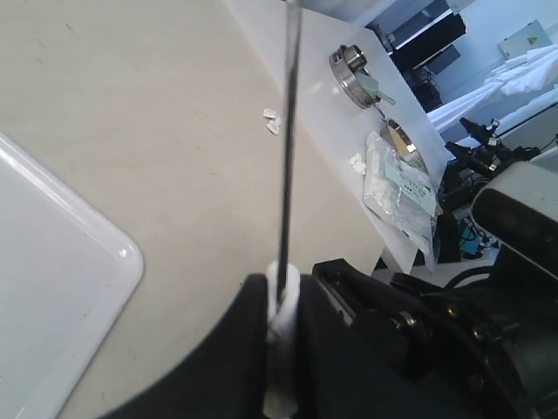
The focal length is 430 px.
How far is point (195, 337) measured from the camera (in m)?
0.426

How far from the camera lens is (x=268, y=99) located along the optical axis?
84.8cm

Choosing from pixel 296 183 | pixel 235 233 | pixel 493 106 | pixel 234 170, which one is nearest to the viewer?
pixel 235 233

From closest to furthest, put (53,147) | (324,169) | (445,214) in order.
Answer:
1. (53,147)
2. (324,169)
3. (445,214)

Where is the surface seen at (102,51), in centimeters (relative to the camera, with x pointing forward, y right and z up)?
(54.8, -22.3, 17.4)

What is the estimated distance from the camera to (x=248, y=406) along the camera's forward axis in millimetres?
60

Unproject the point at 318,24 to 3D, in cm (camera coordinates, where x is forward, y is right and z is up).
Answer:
(147.3, 13.7, 56.2)

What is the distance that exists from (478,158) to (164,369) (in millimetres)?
1299

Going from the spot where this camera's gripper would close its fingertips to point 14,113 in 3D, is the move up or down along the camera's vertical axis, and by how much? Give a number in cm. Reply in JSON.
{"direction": "up", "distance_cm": 10.3}

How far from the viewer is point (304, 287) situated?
0.106 meters

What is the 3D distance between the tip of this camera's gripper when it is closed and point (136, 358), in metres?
0.300

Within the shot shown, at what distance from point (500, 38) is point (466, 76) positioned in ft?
1.717

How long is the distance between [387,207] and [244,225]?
0.457 m

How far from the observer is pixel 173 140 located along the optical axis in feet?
1.840

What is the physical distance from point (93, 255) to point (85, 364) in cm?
9.6

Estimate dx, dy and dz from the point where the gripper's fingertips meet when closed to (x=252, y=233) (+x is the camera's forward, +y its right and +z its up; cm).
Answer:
(46.4, -3.7, -2.8)

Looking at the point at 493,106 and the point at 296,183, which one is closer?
the point at 296,183

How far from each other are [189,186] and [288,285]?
1.471 feet

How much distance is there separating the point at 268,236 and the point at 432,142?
1.541 m

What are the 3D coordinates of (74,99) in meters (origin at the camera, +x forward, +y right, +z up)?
(0.471, -0.222, 0.098)

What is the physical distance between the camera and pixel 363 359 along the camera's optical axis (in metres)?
0.076

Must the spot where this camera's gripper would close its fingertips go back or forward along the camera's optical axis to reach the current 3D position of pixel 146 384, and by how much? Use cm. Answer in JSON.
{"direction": "forward", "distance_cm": 24.5}

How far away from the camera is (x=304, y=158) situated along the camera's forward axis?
833mm

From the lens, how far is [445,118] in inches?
137.93

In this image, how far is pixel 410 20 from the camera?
4769mm

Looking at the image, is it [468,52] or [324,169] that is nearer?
[324,169]

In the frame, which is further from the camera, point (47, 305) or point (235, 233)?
point (235, 233)
